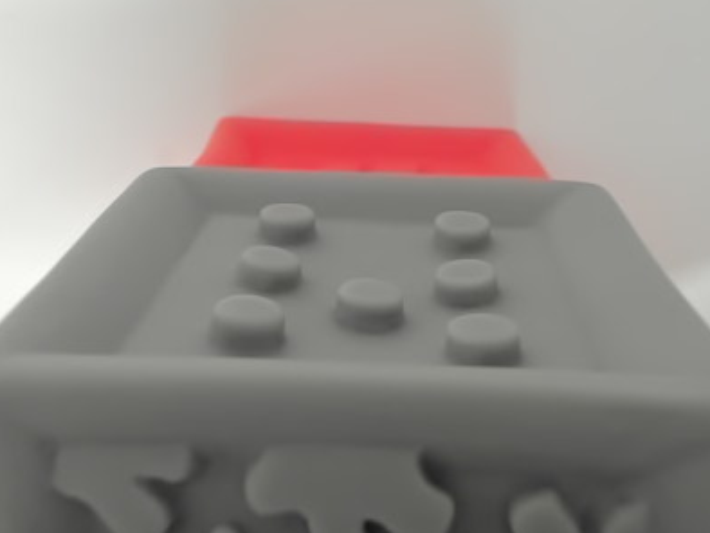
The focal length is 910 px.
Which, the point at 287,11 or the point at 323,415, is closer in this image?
the point at 323,415

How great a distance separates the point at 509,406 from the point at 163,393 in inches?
1.02

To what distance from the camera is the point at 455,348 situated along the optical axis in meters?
0.07

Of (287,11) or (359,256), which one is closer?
(359,256)

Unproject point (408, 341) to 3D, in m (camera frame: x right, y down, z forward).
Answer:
(0.004, 0.006, 0.077)

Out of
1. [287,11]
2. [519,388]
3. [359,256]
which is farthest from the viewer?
[287,11]

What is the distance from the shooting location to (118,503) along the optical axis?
7.2 cm

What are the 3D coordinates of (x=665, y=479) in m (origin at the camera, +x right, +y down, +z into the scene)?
(0.024, 0.016, 0.070)

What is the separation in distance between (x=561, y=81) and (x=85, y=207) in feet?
0.29

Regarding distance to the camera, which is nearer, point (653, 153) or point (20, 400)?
point (20, 400)

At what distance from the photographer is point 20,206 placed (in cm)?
17.0

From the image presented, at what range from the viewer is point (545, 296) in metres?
0.09

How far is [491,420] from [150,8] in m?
0.11

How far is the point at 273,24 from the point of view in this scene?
0.515 feet

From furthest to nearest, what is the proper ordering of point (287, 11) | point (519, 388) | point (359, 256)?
point (287, 11)
point (359, 256)
point (519, 388)

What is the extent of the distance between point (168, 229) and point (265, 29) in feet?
0.24

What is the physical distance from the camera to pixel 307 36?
0.517 feet

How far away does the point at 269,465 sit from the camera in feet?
0.23

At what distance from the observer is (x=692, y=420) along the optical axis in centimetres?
6.9

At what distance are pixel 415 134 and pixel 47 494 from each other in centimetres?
10.2

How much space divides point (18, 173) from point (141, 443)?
0.11 meters

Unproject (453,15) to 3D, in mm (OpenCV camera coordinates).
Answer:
(17, -43, 155)

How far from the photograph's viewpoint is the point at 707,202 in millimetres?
166
